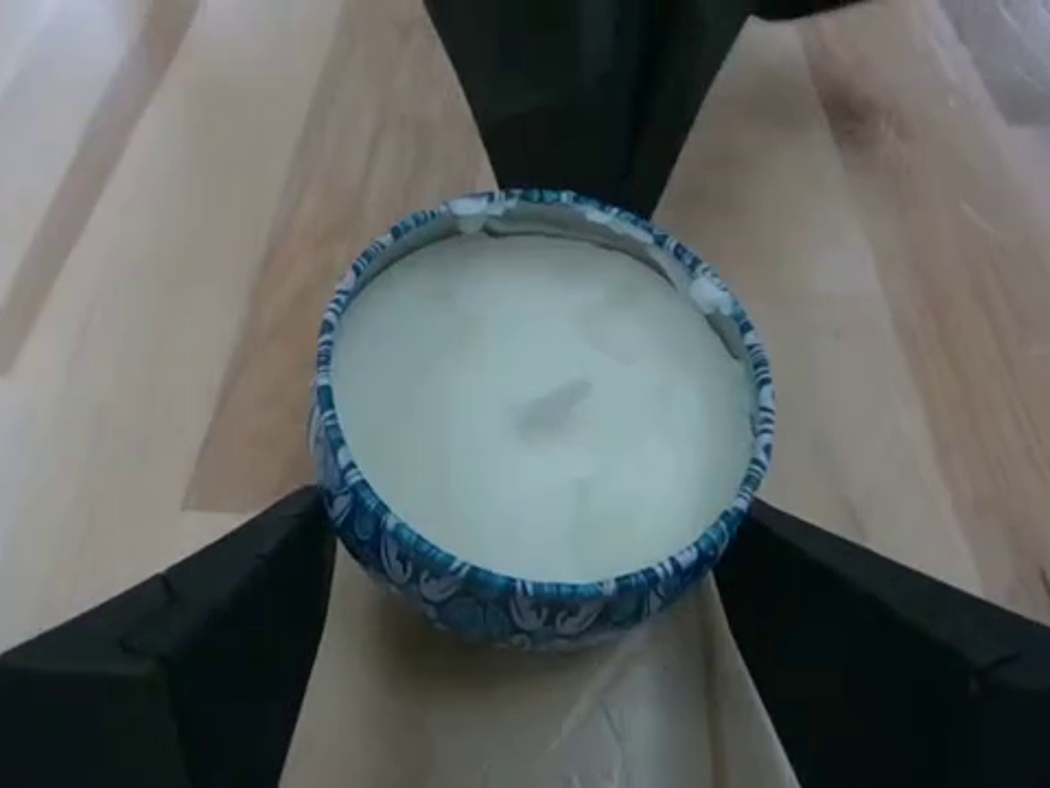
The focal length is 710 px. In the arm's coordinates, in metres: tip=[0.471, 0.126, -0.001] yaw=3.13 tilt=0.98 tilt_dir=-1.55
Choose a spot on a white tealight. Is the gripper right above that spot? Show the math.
White tealight: at (541, 381)
Where the gripper would land: (526, 516)
Offset right in the image ≈ 0.002 m
Offset up in the image ≈ 0.007 m
Image right, in the arm's axes = (cos(yaw), sin(yaw)) = (cos(3.13), sin(3.13)) = (-1.000, 0.012)
Image up, in the arm's axes = (-sin(yaw), cos(yaw)) = (-0.012, -1.000)
Move = offset right × image right + offset up × image up = 0.002 × (-1.000, 0.012) + 0.007 × (-0.012, -1.000) = (-0.002, -0.007) m
Target = tip + move = (0.471, 0.126) + (-0.002, -0.007) = (0.469, 0.119) m
Distance to move = √((-0.002)² + (-0.007)²) = 0.007 m
Lined up (within 0.02 m)? 0.007 < 0.02, so yes
